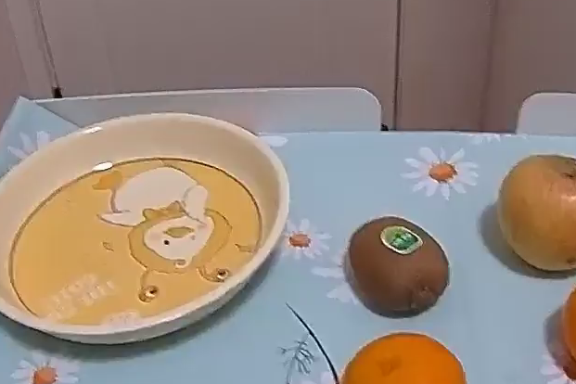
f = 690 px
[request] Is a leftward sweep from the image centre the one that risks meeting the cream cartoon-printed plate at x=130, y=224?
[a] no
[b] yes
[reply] b
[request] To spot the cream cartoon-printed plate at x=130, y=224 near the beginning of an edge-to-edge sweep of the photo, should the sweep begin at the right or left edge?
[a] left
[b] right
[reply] a
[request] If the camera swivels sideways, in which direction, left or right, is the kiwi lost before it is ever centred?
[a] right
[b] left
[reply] b
